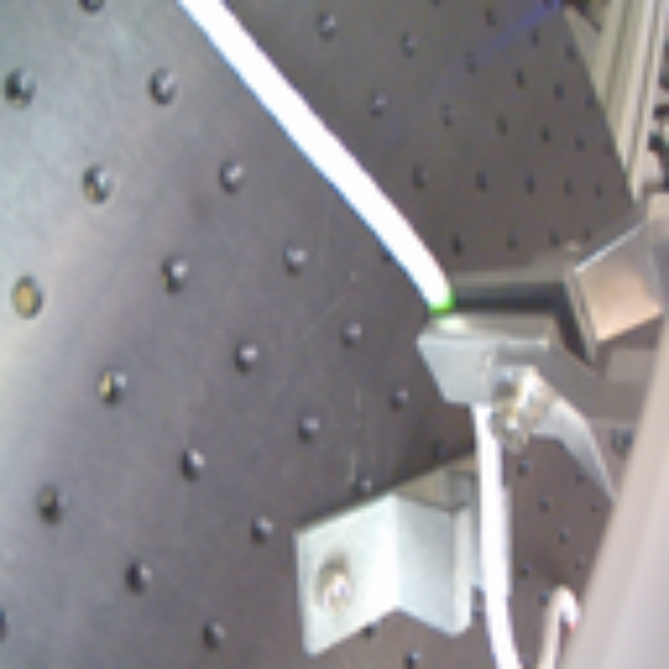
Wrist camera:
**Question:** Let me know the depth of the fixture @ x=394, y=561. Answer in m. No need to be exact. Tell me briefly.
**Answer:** The fixture @ x=394, y=561 is at a depth of 0.17 metres.

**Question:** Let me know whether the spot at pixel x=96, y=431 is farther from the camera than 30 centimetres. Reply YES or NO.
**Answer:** NO.

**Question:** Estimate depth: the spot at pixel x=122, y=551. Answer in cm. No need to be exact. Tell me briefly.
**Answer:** From where the picture was taken, the spot at pixel x=122, y=551 is about 12 centimetres away.

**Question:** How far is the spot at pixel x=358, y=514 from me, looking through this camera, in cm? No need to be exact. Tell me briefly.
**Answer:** Looking through the camera, the spot at pixel x=358, y=514 is about 16 centimetres away.

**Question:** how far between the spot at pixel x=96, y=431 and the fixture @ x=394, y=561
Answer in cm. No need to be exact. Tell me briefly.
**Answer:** As the crow flies, the spot at pixel x=96, y=431 to the fixture @ x=394, y=561 is 10 centimetres.

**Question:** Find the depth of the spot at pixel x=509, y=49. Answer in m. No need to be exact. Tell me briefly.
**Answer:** In this image, the depth of the spot at pixel x=509, y=49 is roughly 0.22 metres.

